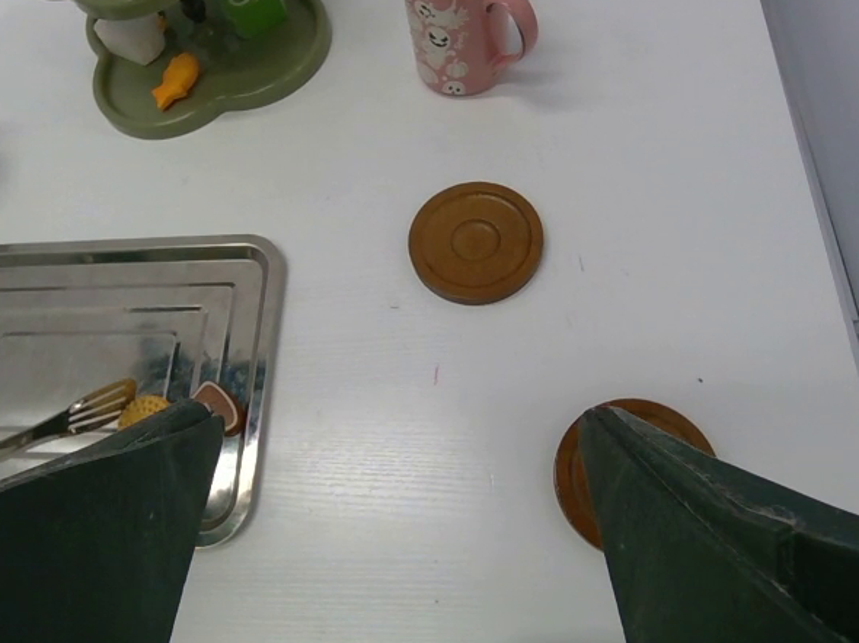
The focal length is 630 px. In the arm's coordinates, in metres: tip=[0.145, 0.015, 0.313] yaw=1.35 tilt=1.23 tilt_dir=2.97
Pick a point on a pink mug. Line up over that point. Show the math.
Pink mug: pixel (456, 26)
Where the gripper would land: (466, 510)
Gap right in the picture ≈ 0.007 m
Gap up in the picture ≈ 0.365 m
Picture right, in the arm's axes = (cos(yaw), sin(yaw)) = (cos(1.35), sin(1.35)) = (0.219, 0.976)
Picture up, in the arm's axes = (-sin(yaw), cos(yaw)) = (-0.976, 0.219)
Move = gap right × picture right + gap up × picture up = 0.007 × (0.219, 0.976) + 0.365 × (-0.976, 0.219) = (-0.355, 0.087) m
Goal = tip + move = (0.145, 0.015) + (-0.355, 0.087) = (-0.210, 0.102) m
Distance to move = √((-0.355)² + 0.087²) = 0.366 m
Lined up to begin with (within 0.02 m)? 0.366 ≥ 0.02, so no
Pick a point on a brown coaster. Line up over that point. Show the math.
Brown coaster: pixel (478, 234)
Where the gripper would land: (466, 510)
Gap right in the picture ≈ 0.016 m
Gap up in the picture ≈ 0.217 m
Picture right, in the arm's axes = (cos(yaw), sin(yaw)) = (cos(1.35), sin(1.35)) = (0.219, 0.976)
Picture up, in the arm's axes = (-sin(yaw), cos(yaw)) = (-0.976, 0.219)
Move = gap right × picture right + gap up × picture up = 0.016 × (0.219, 0.976) + 0.217 × (-0.976, 0.219) = (-0.208, 0.063) m
Goal = tip + move = (0.145, 0.015) + (-0.208, 0.063) = (-0.063, 0.078) m
Distance to move = √((-0.208)² + 0.063²) = 0.217 m
Lined up to begin with (within 0.02 m)? 0.217 ≥ 0.02, so no
